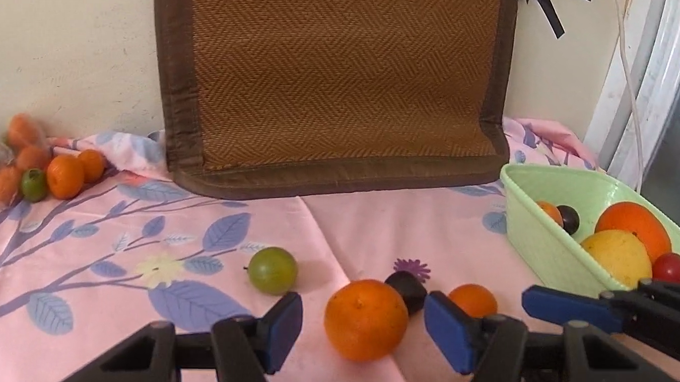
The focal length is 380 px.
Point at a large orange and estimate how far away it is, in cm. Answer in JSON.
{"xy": [364, 315], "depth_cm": 16.4}
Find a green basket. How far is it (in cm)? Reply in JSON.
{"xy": [560, 262], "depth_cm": 22.0}
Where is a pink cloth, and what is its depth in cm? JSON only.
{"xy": [56, 281], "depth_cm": 16.6}
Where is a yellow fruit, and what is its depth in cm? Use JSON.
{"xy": [618, 251], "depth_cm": 19.3}
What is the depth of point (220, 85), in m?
0.316
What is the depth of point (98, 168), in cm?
26.9
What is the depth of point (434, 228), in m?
0.288
